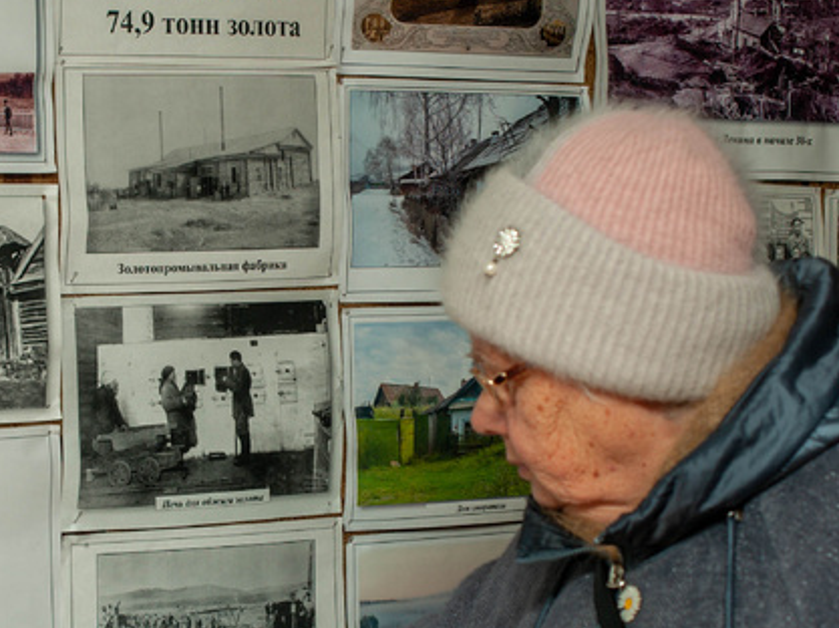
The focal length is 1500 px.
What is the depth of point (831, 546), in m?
0.98
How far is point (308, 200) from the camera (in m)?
1.49
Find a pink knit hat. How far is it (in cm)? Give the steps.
Location: (614, 256)
Edges: (449, 238), (775, 282)
Span in the image = √((775 − 449)² + (282 − 238)²) = 329 px
True span ≈ 21.8 cm
Depth = focal length × true span / span in the image = 1500 × 21.8 / 329 = 99.4 cm
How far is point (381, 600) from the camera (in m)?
1.56
